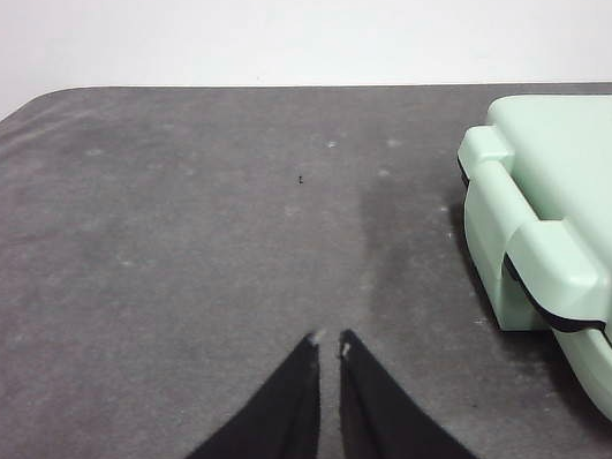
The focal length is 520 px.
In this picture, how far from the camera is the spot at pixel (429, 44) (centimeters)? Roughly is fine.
67 cm

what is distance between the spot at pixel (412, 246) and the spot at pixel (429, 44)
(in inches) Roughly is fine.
16 in

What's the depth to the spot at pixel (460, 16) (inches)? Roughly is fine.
26 in

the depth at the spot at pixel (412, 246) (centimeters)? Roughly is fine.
37 cm

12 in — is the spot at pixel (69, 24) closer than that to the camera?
No

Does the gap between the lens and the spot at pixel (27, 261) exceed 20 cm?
Yes

